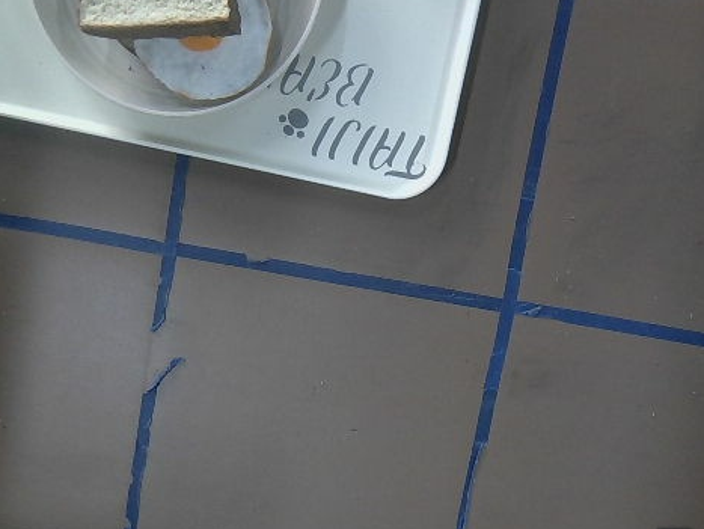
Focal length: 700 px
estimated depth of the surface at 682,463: 19.3 inches.
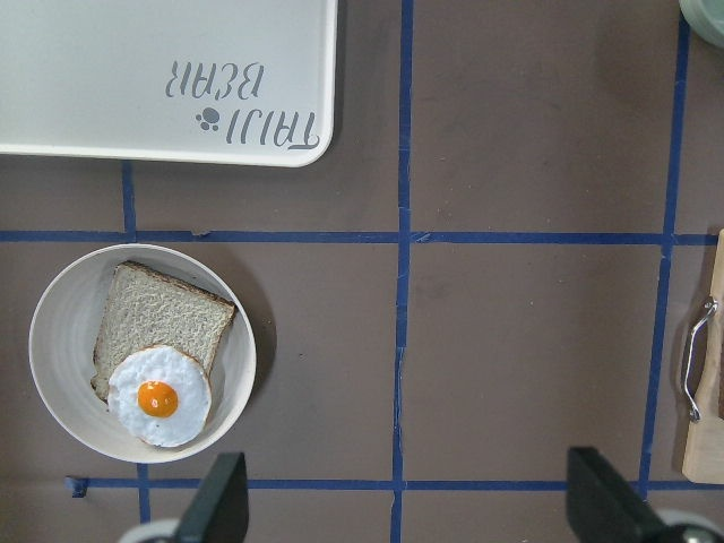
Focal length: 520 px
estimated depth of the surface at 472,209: 18.4 inches.
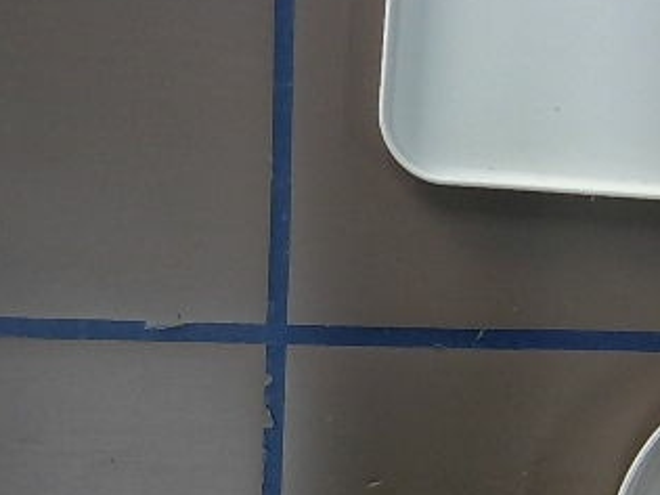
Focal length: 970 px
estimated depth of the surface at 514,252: 18.0 inches.
